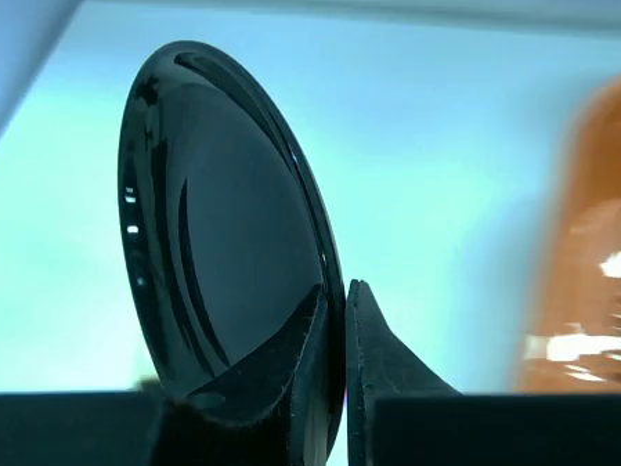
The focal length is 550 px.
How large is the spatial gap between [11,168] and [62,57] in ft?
0.55

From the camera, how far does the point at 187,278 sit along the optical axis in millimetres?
215

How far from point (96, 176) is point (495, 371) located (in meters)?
0.47

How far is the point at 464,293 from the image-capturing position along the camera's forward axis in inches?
17.33

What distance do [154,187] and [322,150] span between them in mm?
342

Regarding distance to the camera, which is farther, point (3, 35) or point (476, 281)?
point (3, 35)

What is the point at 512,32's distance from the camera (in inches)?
20.71

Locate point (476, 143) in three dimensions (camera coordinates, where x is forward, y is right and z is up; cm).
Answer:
(49.0, 15.3, 8.3)

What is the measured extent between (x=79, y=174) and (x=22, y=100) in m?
0.17

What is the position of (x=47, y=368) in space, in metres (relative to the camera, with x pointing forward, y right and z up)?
(0.545, -0.249, -0.129)

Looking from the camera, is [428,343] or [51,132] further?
[51,132]

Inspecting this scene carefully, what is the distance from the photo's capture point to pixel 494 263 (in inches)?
17.37

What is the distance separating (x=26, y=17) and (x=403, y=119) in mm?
509

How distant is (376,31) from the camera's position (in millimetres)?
586

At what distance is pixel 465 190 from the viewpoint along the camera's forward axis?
47.5 centimetres

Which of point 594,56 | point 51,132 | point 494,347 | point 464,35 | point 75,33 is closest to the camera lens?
point 494,347

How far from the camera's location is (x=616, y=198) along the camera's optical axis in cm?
39.0

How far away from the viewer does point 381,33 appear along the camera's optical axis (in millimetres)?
581

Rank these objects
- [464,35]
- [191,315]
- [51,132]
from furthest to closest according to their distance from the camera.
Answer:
[51,132] → [464,35] → [191,315]

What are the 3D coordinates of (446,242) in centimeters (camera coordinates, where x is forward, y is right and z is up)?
(46.3, 11.7, -0.8)

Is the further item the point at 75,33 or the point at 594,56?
the point at 75,33

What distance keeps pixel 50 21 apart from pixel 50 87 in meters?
0.09

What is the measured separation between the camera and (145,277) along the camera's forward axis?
23.1cm
